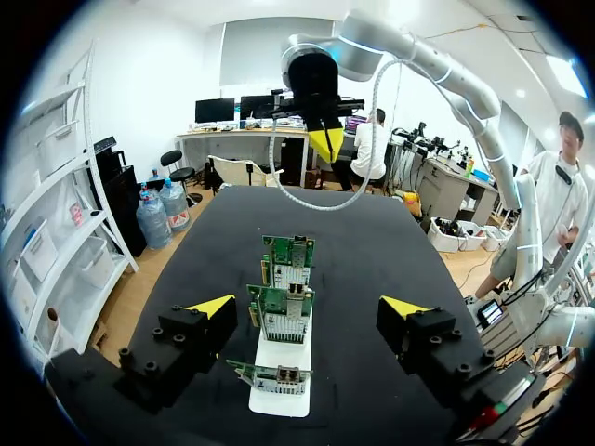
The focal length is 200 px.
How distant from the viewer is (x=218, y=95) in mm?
2361

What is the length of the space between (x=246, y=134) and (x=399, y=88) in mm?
2338

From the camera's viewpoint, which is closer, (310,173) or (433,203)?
(433,203)

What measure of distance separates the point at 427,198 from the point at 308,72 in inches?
80.34

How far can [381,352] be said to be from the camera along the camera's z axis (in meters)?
0.249

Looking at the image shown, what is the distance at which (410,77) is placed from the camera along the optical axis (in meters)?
2.018

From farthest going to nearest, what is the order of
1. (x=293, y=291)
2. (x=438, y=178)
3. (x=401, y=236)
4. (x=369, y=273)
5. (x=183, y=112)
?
(x=183, y=112), (x=438, y=178), (x=401, y=236), (x=369, y=273), (x=293, y=291)

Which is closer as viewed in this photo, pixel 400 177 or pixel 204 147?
pixel 400 177

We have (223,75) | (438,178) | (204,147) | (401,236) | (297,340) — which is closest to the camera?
(297,340)

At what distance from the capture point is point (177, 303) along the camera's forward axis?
28.2cm

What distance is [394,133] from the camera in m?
2.090

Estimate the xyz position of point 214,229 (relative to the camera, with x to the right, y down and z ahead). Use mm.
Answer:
(-239, 4, 468)

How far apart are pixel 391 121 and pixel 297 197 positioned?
107.38 inches

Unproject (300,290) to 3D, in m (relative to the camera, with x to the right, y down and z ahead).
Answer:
(-0.005, 0.059, 0.177)

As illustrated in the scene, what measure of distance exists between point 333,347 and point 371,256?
23.7 cm

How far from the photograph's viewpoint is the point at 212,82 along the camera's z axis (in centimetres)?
220.5

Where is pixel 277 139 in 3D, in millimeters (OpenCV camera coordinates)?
(-423, -1276, 2632)

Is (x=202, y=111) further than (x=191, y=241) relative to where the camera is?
Yes

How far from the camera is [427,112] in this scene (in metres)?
2.268

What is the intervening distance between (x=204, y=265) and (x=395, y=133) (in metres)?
2.506

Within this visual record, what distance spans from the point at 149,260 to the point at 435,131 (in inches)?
158.96

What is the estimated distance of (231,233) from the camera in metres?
0.462

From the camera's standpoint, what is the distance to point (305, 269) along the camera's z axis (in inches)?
10.22
